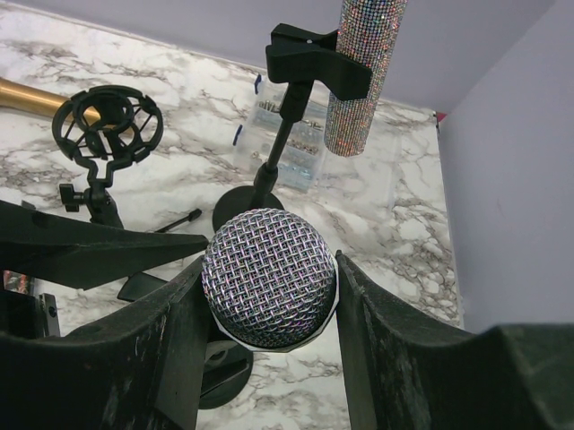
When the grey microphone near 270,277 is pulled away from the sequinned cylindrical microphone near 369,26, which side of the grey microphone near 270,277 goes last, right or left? Right
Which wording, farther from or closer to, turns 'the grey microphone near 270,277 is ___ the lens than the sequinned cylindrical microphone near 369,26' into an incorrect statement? Farther from
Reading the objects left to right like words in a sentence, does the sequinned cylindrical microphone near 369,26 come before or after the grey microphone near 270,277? After
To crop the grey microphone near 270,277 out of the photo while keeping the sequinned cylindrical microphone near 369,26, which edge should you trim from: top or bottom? Bottom
